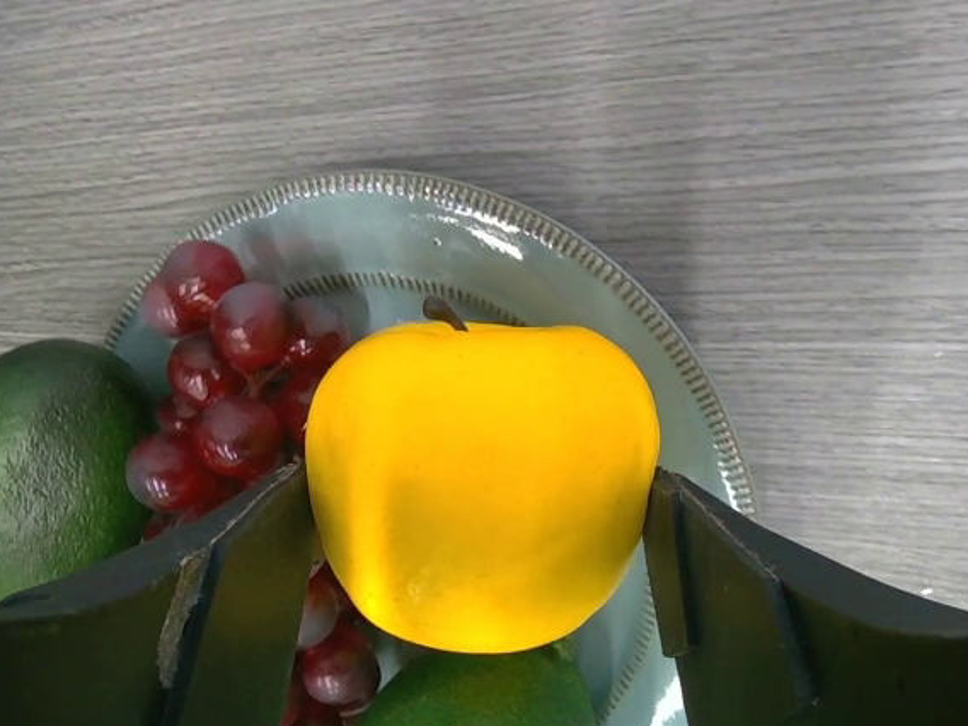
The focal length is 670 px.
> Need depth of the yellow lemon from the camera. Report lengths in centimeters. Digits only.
12.0
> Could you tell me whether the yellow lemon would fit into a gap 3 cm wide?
No
